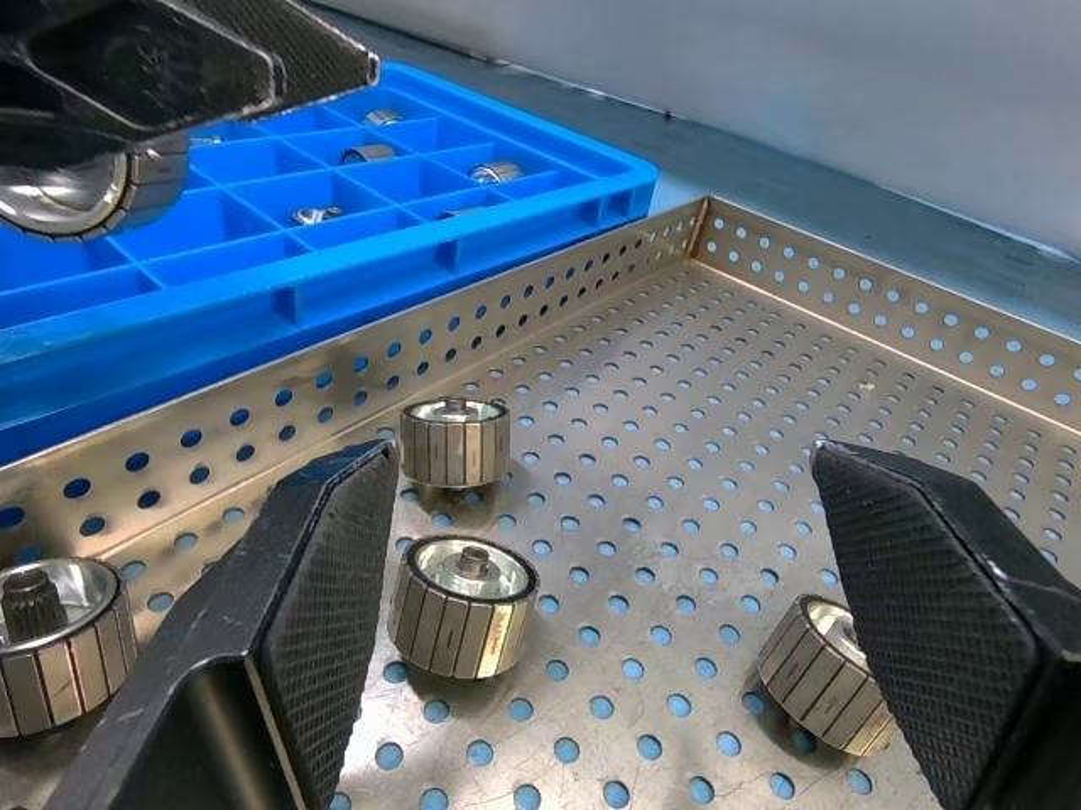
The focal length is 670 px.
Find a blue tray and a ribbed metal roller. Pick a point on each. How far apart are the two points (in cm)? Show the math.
Blue tray: pixel (125, 321), depth ~ 17.2 cm
Ribbed metal roller: pixel (467, 591), depth ~ 15.7 cm
Difference in the image plane ~ 11.2 cm
Depth difference = 17.2 - 15.7 = 1.5 cm
Total distance = sqrt(difference in the image plane**2 + depth difference**2) = sqrt(11.2**2 + 1.5**2) = 11.3 cm
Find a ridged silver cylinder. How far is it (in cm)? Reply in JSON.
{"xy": [816, 674], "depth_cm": 15.9}
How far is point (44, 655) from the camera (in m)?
0.132
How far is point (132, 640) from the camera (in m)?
0.150
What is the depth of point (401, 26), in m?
0.798
